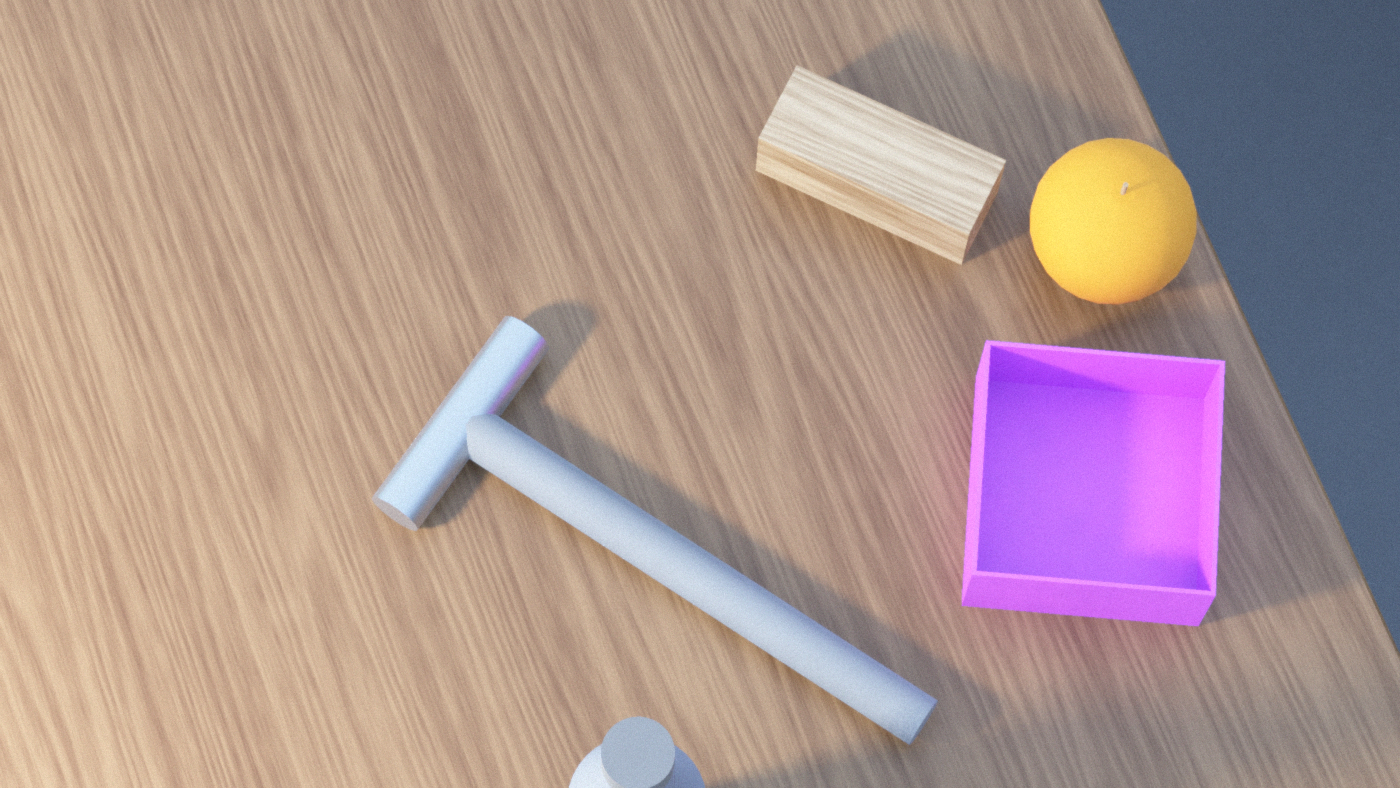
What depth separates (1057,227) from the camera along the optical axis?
1738 millimetres

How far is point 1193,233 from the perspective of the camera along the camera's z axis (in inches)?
68.99

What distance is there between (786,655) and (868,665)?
3.9cm

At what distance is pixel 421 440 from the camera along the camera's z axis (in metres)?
1.74

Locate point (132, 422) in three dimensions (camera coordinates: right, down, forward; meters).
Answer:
(-0.273, 0.014, 1.761)

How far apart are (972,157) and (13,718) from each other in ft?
1.74

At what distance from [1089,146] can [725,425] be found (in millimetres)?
220

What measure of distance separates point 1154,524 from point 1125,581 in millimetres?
32

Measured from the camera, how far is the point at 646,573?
1.73m

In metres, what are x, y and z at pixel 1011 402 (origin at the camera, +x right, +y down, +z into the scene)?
(0.151, 0.004, 1.770)

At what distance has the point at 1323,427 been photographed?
2.63 metres

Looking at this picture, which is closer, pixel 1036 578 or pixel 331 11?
pixel 1036 578

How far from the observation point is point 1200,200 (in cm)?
268.7

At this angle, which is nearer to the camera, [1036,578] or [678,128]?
[1036,578]

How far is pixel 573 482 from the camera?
1.73 m

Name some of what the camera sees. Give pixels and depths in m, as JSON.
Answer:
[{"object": "block", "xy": [879, 164], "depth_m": 1.767}, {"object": "hammer", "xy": [626, 530], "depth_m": 1.722}]

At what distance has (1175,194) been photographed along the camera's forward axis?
1738 mm
